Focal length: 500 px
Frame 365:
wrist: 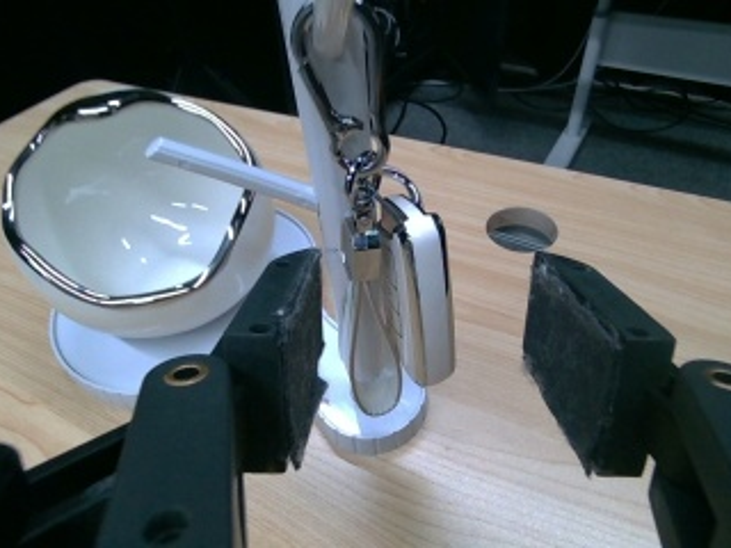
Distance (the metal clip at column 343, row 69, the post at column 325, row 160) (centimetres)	3
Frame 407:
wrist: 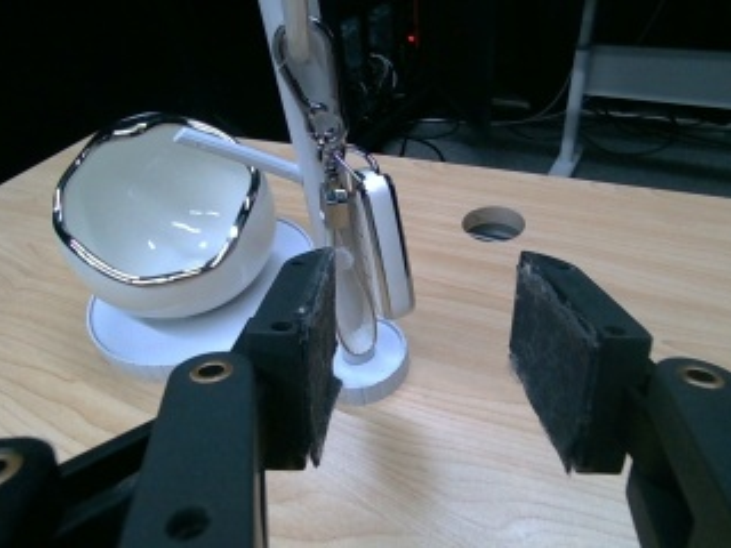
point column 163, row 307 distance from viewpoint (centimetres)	30
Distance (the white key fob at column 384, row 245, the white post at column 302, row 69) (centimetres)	7
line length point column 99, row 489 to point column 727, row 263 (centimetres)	39
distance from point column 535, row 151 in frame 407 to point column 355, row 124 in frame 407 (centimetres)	67
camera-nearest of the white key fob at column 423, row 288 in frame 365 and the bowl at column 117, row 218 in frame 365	white key fob
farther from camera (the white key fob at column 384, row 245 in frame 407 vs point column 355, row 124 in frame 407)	point column 355, row 124 in frame 407
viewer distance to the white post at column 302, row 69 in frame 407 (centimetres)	18
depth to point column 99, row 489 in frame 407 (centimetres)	7
